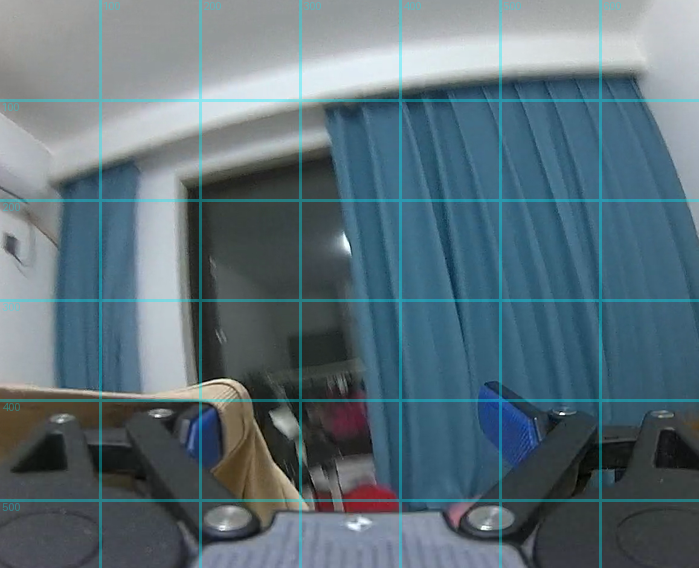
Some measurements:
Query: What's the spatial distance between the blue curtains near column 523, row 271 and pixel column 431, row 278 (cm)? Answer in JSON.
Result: {"estimate_cm": 37}
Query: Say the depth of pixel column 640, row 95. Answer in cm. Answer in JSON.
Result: {"estimate_cm": 173}
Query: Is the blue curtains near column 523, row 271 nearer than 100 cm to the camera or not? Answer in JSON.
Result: {"estimate": false}
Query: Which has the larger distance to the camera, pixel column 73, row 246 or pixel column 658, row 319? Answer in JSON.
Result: {"estimate": "pixel column 73, row 246"}
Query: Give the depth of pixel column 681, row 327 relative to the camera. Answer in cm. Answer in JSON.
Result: {"estimate_cm": 151}
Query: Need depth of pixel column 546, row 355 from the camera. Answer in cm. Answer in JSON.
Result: {"estimate_cm": 158}
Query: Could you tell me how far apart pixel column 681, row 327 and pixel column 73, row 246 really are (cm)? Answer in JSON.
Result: {"estimate_cm": 282}
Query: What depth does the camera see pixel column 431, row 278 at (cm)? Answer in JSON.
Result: {"estimate_cm": 168}
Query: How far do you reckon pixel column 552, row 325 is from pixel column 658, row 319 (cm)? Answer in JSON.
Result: {"estimate_cm": 50}
